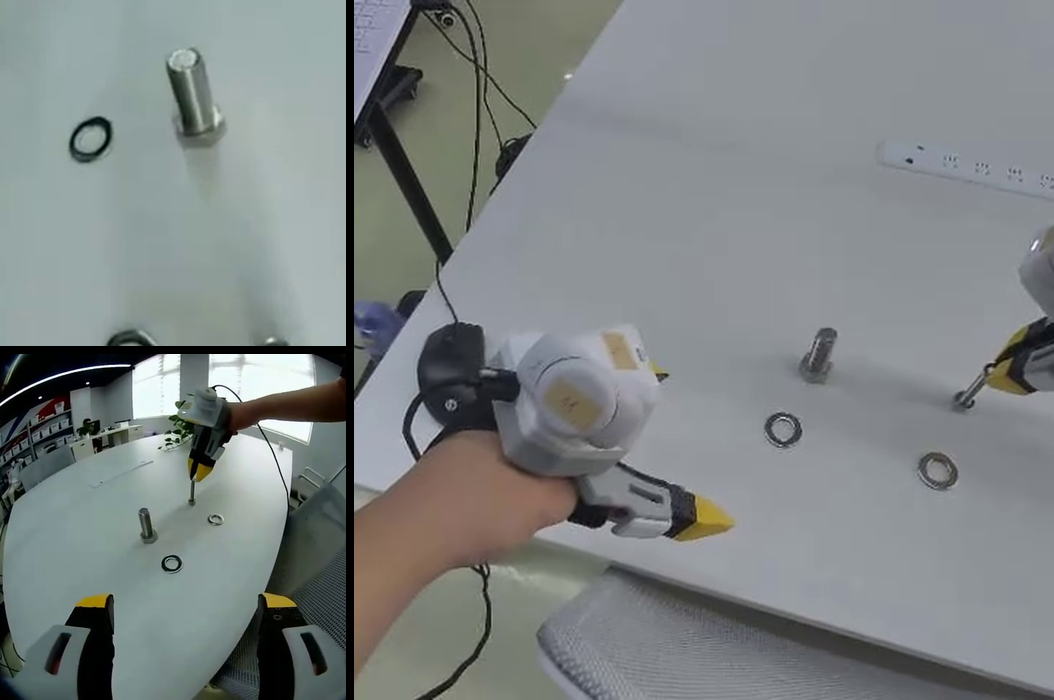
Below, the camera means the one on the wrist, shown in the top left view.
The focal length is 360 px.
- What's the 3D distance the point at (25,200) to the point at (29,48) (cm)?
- Approximately 16.0 centimeters.
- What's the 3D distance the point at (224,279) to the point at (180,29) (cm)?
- Approximately 19.7 centimeters.
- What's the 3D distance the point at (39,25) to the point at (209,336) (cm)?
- Approximately 31.9 centimeters.
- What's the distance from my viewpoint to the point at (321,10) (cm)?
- Maybe 26.0 centimeters.
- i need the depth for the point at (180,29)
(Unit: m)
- I'd say 0.275 meters.
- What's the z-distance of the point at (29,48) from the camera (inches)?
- 12.2 inches from the camera.
